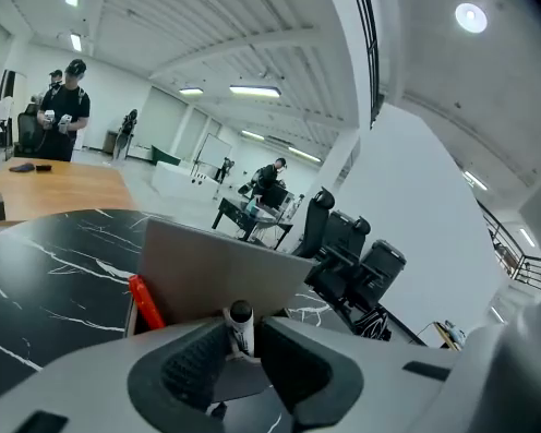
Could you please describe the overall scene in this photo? The photo shows a large, bright indoor workspace with white walls, ceiling lights, tables and office chairs, seen at a tilt. A gripper with dark fingers is in the foreground near a table, and a few people are standing or working in the background.
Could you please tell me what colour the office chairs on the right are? The office chairs are black.
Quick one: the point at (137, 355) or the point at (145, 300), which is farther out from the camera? point at (145, 300)
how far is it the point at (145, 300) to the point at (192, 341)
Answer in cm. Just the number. 5
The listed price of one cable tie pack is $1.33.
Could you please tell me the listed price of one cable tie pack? The listed price is $1.33.
